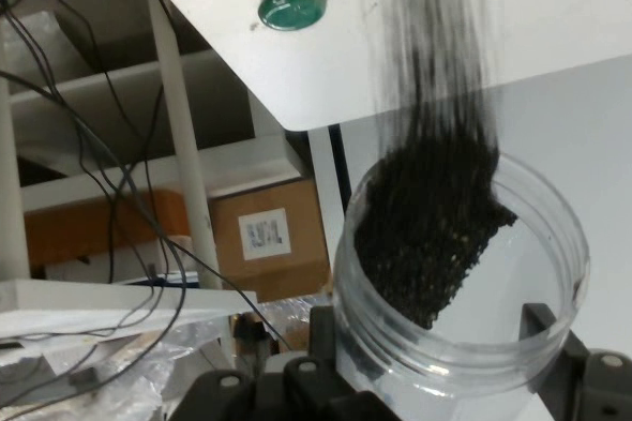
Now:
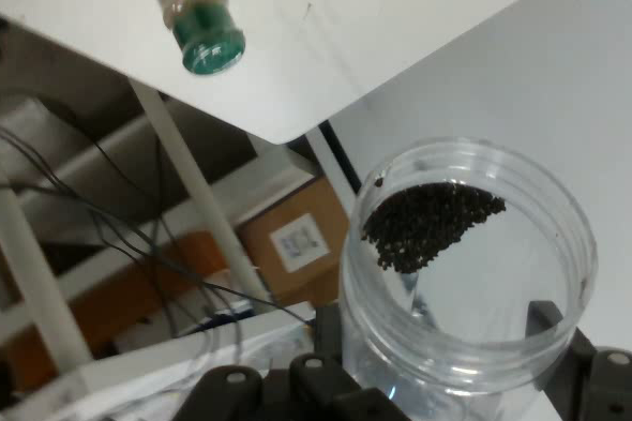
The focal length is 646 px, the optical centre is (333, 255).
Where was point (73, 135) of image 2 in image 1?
[76, 58]
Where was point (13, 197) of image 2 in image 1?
[6, 89]
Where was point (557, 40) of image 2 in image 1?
[572, 128]
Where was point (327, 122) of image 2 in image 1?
[337, 126]
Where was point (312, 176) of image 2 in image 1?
[299, 175]
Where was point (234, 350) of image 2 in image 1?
[172, 315]
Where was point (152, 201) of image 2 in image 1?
[132, 146]
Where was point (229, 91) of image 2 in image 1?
[266, 60]
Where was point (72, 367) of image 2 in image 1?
[9, 278]
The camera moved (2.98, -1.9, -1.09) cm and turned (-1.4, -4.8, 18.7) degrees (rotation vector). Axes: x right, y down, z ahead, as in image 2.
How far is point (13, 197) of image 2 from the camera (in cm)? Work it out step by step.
Same point in image 1: (6, 89)
Lens distortion: small
Without the rotation = (6, 89) rotated by (1.4, 4.8, -18.7) degrees = (33, 181)
Disparity in x = 33 − 13 = 20 px
Pixels from centre = 33 − 333 = -300 px
Depth = (focal length × move right − pixels from centre × move ahead) / disparity = (646 × 2.98 − (-300) × (-1.09)) / 20 = (1925.08 − 327) / 20 = 1598.08 / 20 = 79.9 cm
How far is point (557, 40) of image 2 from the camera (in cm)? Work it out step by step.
Same point in image 1: (572, 128)
Lens distortion: small
Without the rotation = (572, 128) rotated by (1.4, 4.8, -18.7) degrees = (578, 26)
Disparity in x = 578 − 557 = 21 px
Pixels from centre = 578 − 333 = 245 px
Depth = (focal length × move right − pixels from centre × move ahead) / disparity = (646 × 2.98 − 245 × (-1.09)) / 21 = (1925.08 − (-267.05)) / 21 = 2192.13 / 21 = 104.4 cm
